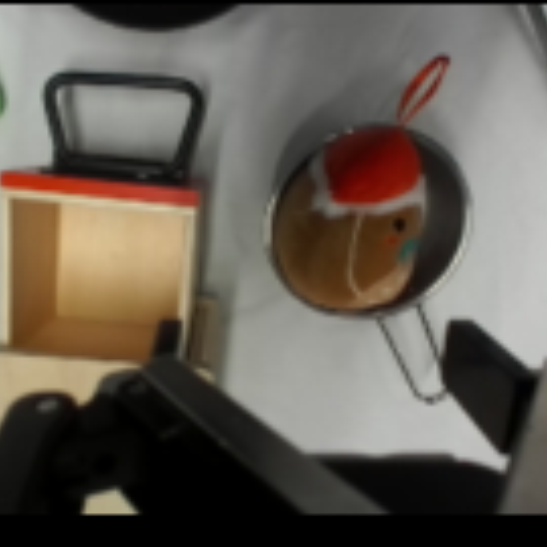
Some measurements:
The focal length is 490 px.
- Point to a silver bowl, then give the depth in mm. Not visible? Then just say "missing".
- x=447, y=192, 333 millimeters
